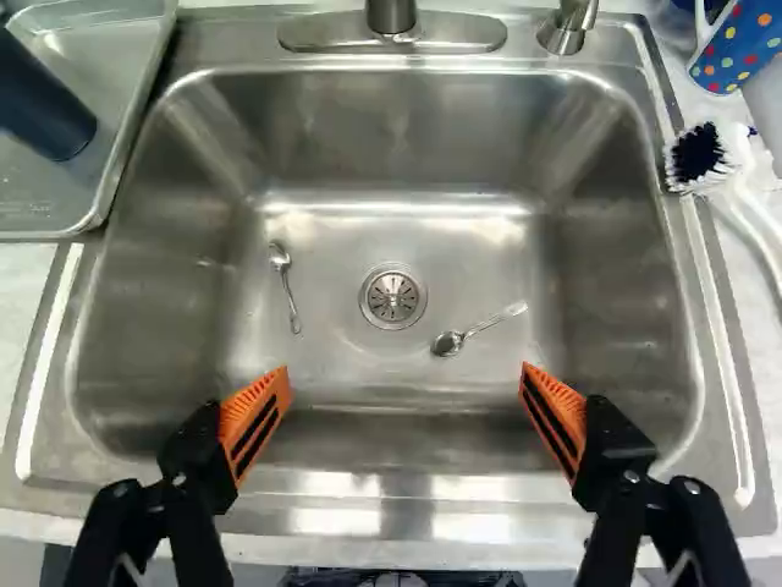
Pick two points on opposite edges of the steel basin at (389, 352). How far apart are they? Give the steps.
Actual size ~ 46.2 cm
Endpoints: (387, 537), (394, 55)
Size in the image = sqrt((394 - 387)**2 + (537 - 55)**2) = 482 px
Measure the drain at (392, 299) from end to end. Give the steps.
Actual size ~ 10.9 cm
Endpoints: (371, 273), (412, 323)
Size in the image = sqrt((412 - 371)**2 + (323 - 273)**2) = 65 px
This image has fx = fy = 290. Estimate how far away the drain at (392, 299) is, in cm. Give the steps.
Distance = focal length * actual size / size in the image = 290 * 10.9 / 65 = 48.6 cm
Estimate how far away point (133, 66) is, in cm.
32.7
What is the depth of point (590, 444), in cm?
11.1
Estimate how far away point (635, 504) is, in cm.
9.4
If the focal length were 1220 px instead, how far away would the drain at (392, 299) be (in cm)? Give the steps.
Distance = focal length * actual size / size in the image = 1220 * 10.9 / 65 = 204.6 cm
